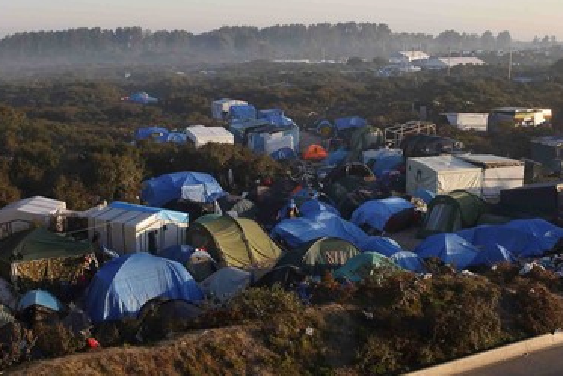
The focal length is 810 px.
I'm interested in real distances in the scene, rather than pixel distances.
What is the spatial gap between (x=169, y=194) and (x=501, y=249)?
10.4m

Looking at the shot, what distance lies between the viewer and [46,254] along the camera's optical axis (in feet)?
53.8

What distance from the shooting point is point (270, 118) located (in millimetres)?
48501

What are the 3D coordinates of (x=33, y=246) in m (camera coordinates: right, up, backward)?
(-5.05, -1.20, -16.37)

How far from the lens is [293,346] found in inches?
426

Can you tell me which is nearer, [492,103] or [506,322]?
[506,322]

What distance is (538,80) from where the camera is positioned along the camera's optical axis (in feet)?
245

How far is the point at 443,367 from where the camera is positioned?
35.7 feet

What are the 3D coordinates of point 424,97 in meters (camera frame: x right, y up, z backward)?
(10.17, 6.42, -57.21)

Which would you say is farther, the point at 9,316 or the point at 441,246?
the point at 441,246

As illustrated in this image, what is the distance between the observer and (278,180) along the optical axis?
88.6ft

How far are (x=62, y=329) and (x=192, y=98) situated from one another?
51.4m

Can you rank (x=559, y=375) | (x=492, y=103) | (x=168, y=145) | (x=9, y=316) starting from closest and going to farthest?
1. (x=559, y=375)
2. (x=9, y=316)
3. (x=168, y=145)
4. (x=492, y=103)

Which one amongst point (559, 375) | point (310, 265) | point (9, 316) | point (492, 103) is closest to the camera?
point (559, 375)

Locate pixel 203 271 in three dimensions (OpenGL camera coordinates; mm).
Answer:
(-1665, -1761, -17049)

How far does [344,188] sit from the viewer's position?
26.2m

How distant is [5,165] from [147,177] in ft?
14.6

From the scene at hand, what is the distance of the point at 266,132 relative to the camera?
38.7 meters

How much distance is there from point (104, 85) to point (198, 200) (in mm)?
54023

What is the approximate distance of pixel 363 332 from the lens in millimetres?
11390

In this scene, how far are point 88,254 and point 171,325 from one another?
573 centimetres

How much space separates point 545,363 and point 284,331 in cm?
380
